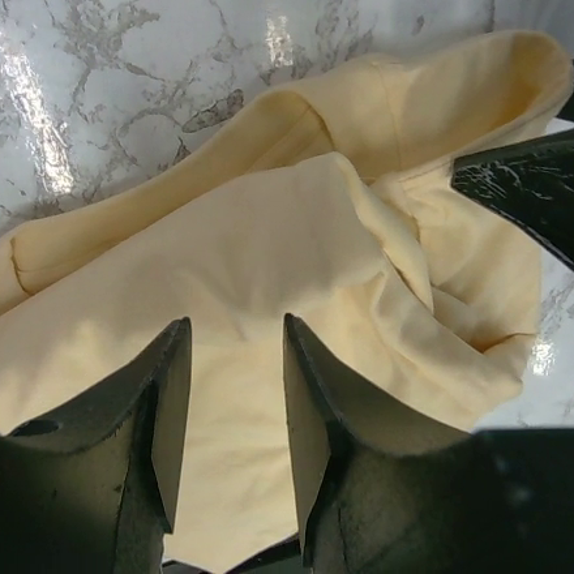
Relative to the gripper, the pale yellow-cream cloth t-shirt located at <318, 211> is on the right.
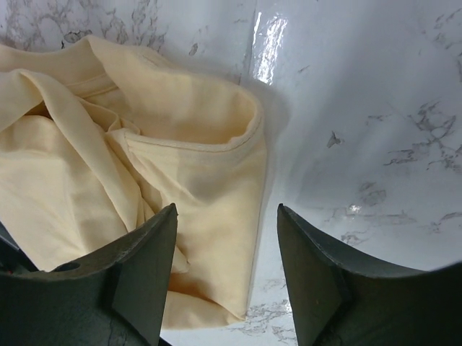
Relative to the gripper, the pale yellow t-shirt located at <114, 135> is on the left.
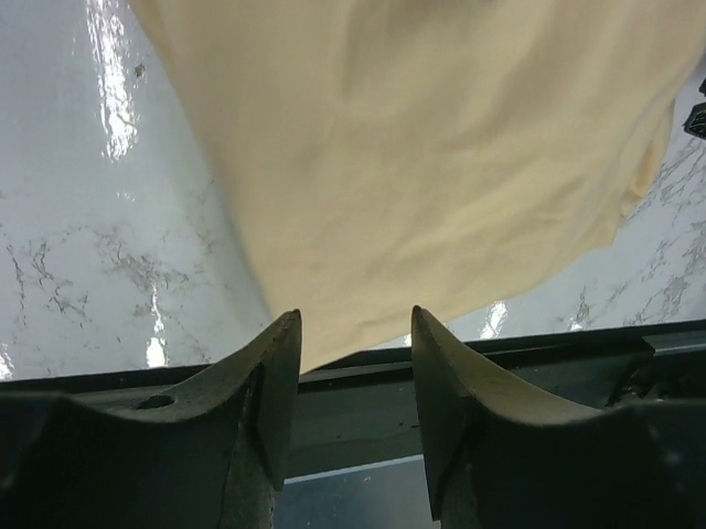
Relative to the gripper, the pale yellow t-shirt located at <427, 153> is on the right.
